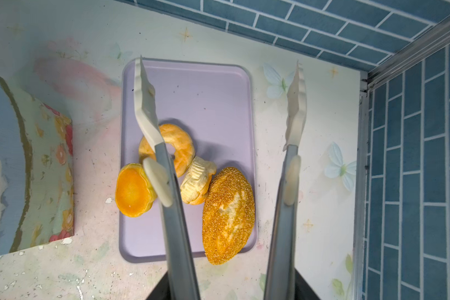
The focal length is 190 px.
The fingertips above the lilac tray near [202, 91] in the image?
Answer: No.
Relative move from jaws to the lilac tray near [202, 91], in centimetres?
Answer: Left 5.2 cm, up 4.7 cm and forward 38.2 cm.
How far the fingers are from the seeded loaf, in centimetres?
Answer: 23.6 cm.
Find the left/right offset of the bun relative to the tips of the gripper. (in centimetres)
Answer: Left 16.2 cm.
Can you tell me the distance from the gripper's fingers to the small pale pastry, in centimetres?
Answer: 22.2 cm.
